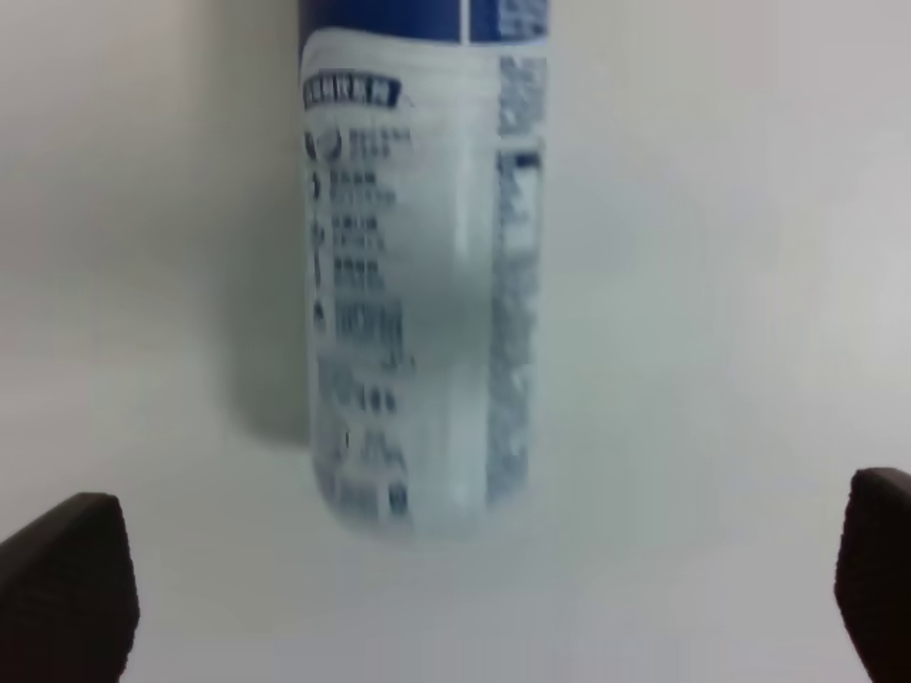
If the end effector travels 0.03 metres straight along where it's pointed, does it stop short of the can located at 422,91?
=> yes
